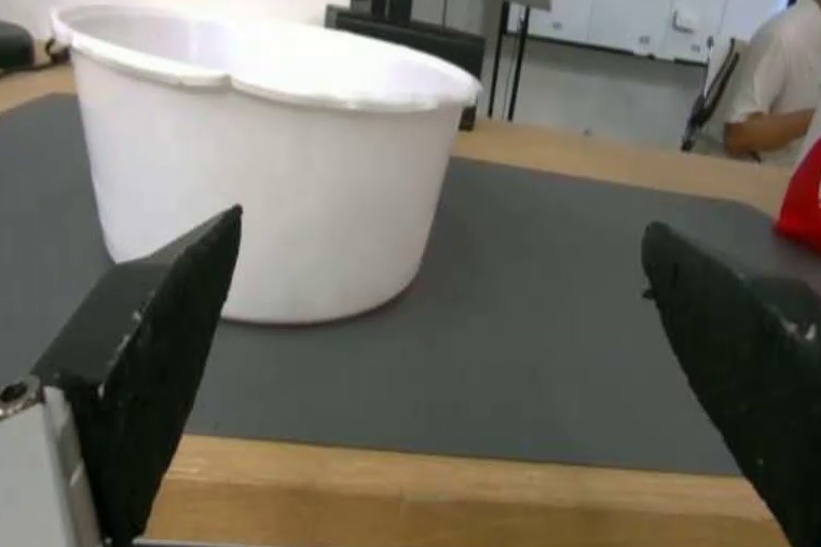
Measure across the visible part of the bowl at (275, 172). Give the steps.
Real span ≈ 18.0 cm
Endpoints: (87, 147), (441, 194)
Span in pixels = √((441 - 87)² + (194 - 147)²) = 357 px
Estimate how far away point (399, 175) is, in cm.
26.2
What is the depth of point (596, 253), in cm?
42.1
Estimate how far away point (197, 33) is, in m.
0.38
